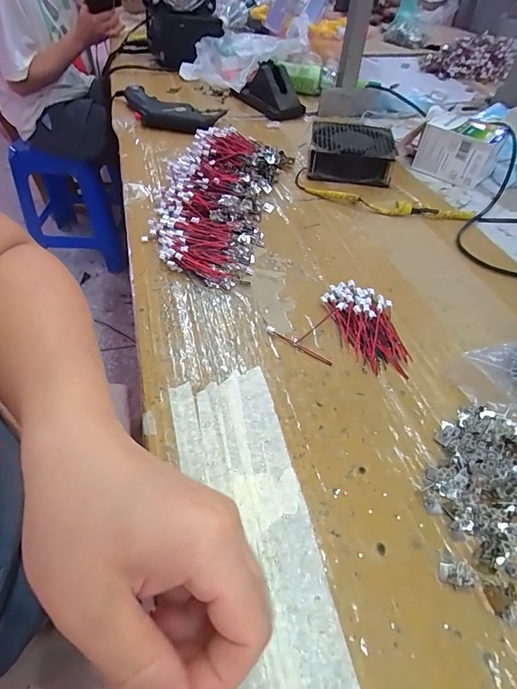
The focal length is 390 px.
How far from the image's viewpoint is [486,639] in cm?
20.4

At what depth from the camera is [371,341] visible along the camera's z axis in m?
0.334

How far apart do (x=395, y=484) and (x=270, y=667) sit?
0.411 ft

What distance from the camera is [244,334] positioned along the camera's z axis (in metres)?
0.343

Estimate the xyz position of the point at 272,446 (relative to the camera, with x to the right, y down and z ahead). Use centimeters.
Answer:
(1.0, 7.0, 27.2)

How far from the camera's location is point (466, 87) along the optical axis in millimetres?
887

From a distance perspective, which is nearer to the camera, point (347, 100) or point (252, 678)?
point (252, 678)

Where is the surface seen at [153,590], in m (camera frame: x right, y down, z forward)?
(-0.040, 0.094, 0.150)

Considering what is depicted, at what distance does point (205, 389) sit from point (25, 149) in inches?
59.59

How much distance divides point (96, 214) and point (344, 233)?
4.413 ft

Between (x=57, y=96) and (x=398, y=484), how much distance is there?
1.495 m

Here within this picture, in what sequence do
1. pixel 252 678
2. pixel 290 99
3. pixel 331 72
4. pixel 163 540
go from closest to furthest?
pixel 163 540 < pixel 252 678 < pixel 290 99 < pixel 331 72

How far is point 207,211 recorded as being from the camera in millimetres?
445

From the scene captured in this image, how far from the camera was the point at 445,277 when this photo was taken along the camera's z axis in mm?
404

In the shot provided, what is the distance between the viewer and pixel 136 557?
142 millimetres

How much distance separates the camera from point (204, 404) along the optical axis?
0.290 m

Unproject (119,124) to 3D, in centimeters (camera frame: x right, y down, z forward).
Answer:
(-22.9, -36.3, 65.0)

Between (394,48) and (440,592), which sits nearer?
(440,592)

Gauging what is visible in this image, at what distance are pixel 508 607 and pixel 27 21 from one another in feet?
4.709

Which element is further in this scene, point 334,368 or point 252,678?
point 334,368

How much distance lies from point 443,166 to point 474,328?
12.88 inches

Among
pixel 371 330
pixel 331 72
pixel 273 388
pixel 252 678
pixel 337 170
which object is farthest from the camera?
pixel 331 72

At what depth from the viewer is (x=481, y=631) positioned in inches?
8.10
